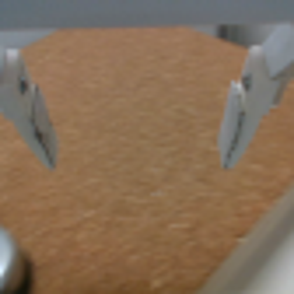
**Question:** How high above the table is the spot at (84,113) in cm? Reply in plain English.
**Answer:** Its height is 0.0 cm.

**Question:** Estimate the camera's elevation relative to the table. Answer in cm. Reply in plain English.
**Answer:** It's 25.7 cm up.

